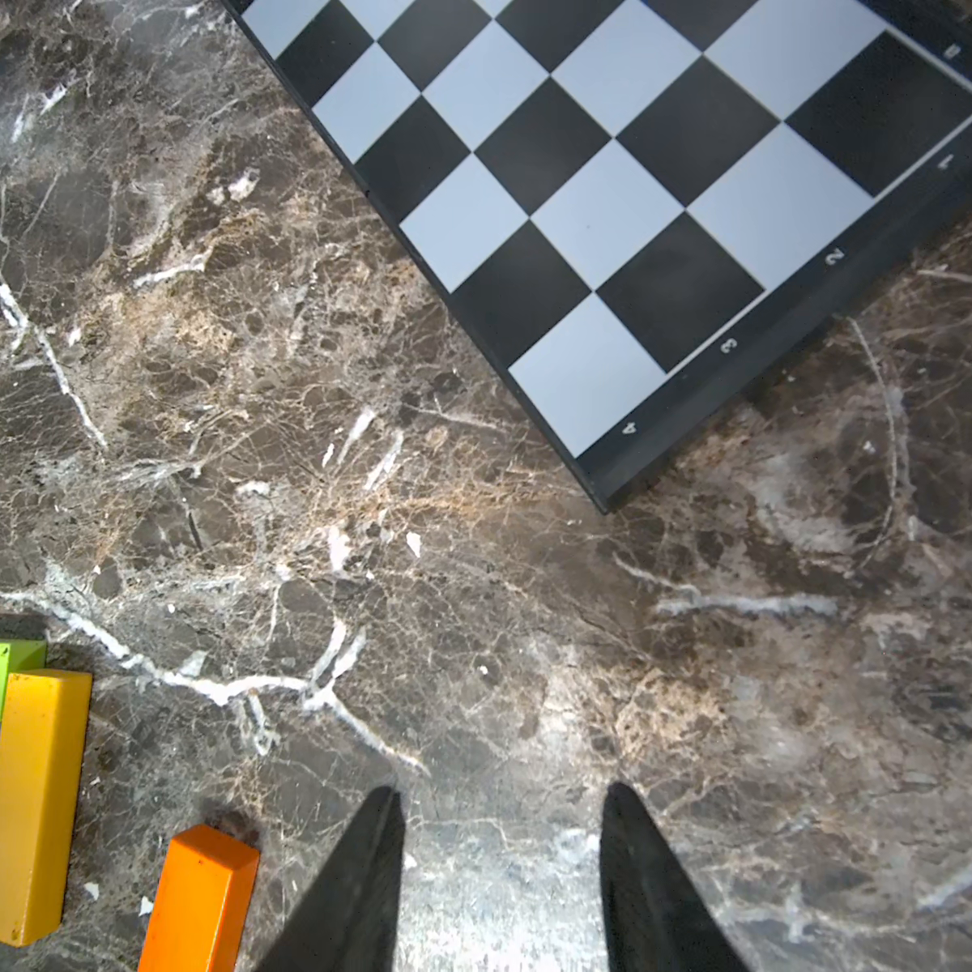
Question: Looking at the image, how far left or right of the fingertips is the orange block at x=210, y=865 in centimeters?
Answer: Compared with the fingertips, the orange block at x=210, y=865 sits off to the side by 9.6 centimetres to the left.

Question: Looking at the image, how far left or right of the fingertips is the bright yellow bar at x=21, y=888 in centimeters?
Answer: Compared with the fingertips, the bright yellow bar at x=21, y=888 sits off to the side by 17.9 centimetres to the left.

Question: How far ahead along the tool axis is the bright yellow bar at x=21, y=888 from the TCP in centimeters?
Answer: Along where the gripper points, the separation between its tips and the bright yellow bar at x=21, y=888 is 5.8 centimetres.

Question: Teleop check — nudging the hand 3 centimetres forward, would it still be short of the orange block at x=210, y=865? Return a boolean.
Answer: true

